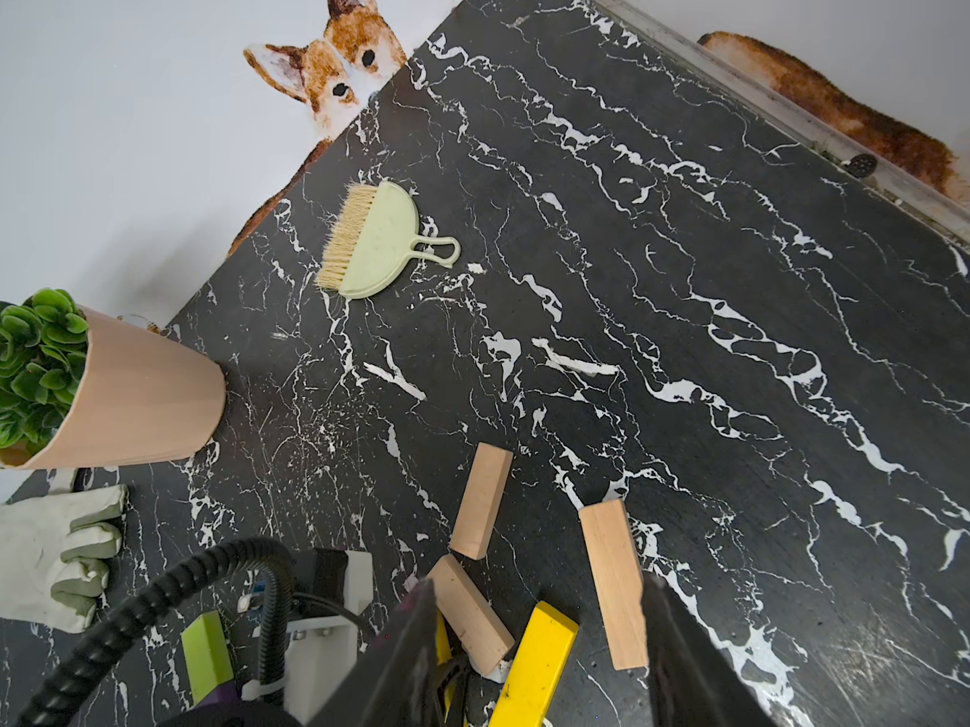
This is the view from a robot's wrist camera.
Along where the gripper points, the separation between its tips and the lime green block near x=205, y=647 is 15 centimeters.
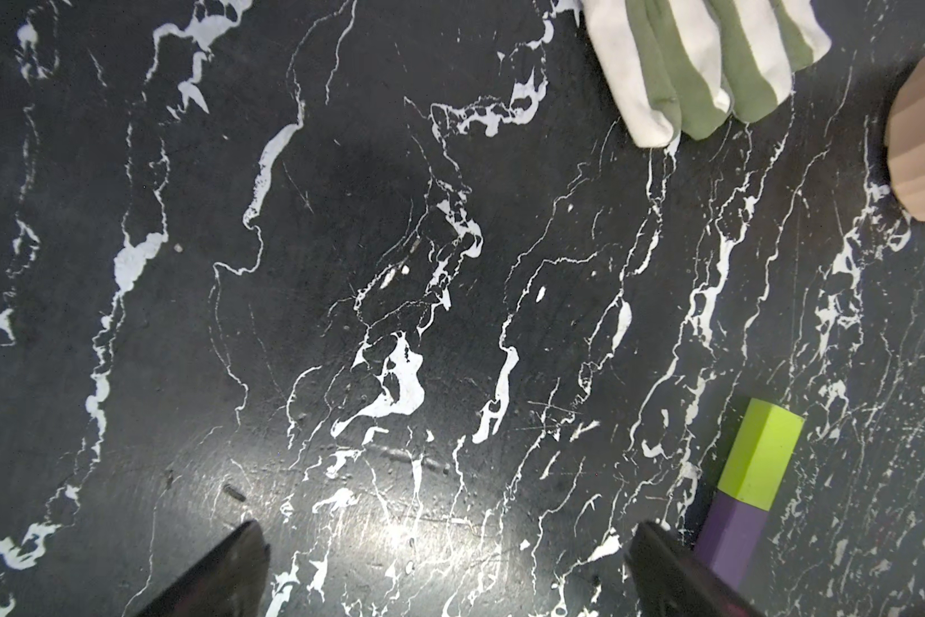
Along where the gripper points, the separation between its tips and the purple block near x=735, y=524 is 10 centimeters.
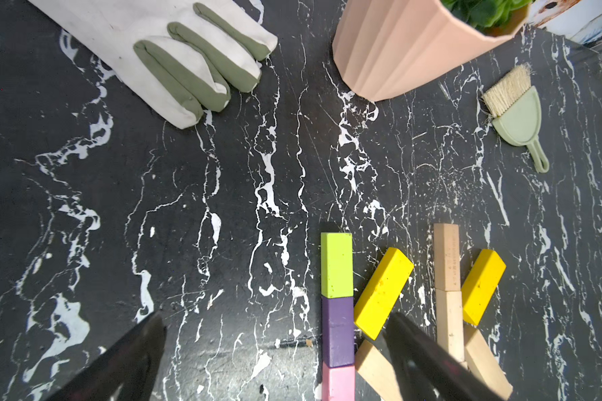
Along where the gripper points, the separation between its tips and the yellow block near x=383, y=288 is 11 centimeters.
